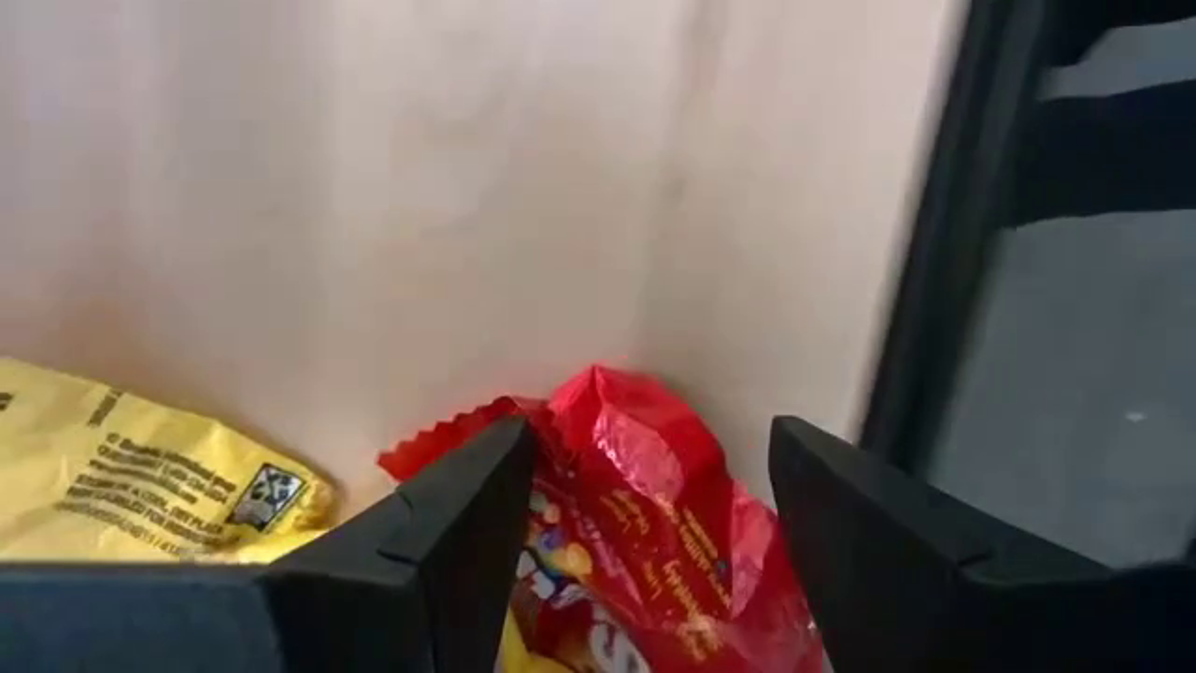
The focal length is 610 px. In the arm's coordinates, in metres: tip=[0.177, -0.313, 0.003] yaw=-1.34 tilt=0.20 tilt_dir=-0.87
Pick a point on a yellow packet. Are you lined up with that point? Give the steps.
Yellow packet: at (129, 488)
Going straight down, the gripper lands at: (657, 447)
Error right in the image ≈ -0.090 m
Error up in the image ≈ -0.002 m
Image right, in the arm's axes = (cos(yaw), sin(yaw)) = (cos(-1.34), sin(-1.34)) = (0.229, -0.973)
Image up, in the arm's axes = (-sin(yaw), cos(yaw)) = (0.973, 0.229)
Move = error right · image right + error up · image up = -0.090 · (0.229, -0.973) + (-0.002) · (0.973, 0.229) = (-0.023, 0.087) m
Target = tip + move = (0.177, -0.313) + (-0.023, 0.087) = (0.154, -0.226) m
Distance to move = √((-0.023)² + 0.087²) = 0.090 m
Lined up (within 0.02 m)? 0.090 ≥ 0.02, so no
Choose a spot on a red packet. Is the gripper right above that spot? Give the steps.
Red packet: at (643, 505)
Going straight down, the gripper lands at: (657, 447)
Error right in the image ≈ -0.005 m
Error up in the image ≈ -0.006 m
Image right, in the arm's axes = (cos(yaw), sin(yaw)) = (cos(-1.34), sin(-1.34)) = (0.229, -0.973)
Image up, in the arm's axes = (-sin(yaw), cos(yaw)) = (0.973, 0.229)
Move = error right · image right + error up · image up = -0.005 · (0.229, -0.973) + (-0.006) · (0.973, 0.229) = (-0.007, 0.003) m
Target = tip + move = (0.177, -0.313) + (-0.007, 0.003) = (0.170, -0.310) m
Distance to move = √((-0.007)² + 0.003²) = 0.008 m
Lined up (within 0.02 m)? 0.008 < 0.02, so yes
